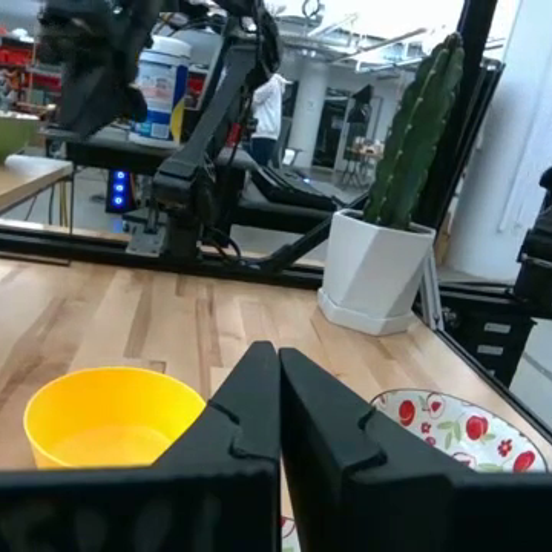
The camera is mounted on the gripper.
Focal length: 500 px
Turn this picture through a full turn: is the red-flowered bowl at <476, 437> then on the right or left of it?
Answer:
right
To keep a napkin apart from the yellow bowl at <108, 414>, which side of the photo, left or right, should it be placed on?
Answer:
right
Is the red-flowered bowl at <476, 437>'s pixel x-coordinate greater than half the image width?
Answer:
yes
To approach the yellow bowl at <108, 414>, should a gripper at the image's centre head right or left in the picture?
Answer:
left
